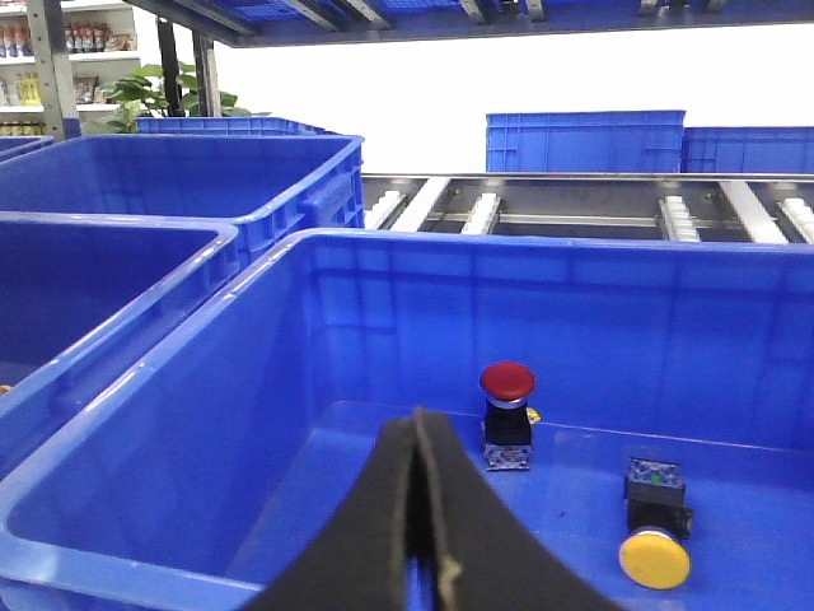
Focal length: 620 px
> ok so the blue crate located at <179, 493> and the red button located at <506, 381>, which one is further away from the camera in this shot
red button
> I'm wondering whether the red button located at <506, 381> is less wide than 20 mm.
No
> Kindly provide the distance between the blue crate located at <179, 493> and the yellow button located at <654, 560>. Measure in mm. Number only.
262
